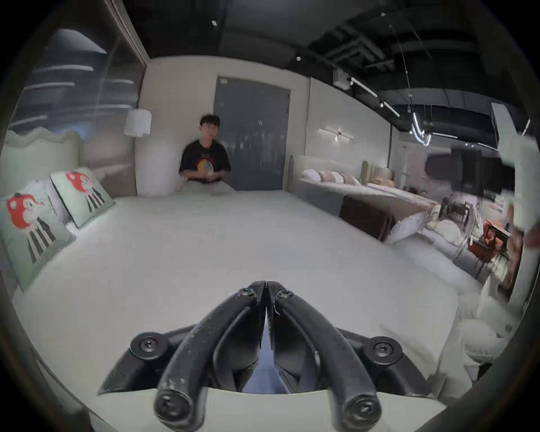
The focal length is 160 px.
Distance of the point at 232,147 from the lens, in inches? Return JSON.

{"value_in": 102.2}

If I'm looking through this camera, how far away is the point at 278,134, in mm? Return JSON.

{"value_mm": 2827}

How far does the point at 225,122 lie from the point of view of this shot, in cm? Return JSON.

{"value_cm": 238.5}

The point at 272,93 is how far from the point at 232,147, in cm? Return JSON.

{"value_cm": 133.9}

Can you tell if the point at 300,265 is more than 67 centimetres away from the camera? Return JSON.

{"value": false}

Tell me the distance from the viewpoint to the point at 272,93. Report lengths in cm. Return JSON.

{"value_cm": 247.3}

